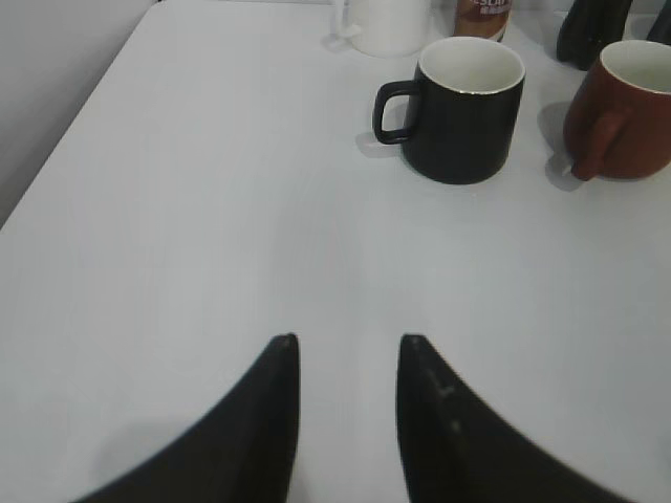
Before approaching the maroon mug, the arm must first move 207 mm right and 25 mm up.
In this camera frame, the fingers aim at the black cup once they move up.
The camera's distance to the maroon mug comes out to 379 mm.
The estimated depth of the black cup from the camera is 376 mm.
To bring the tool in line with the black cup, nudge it right.
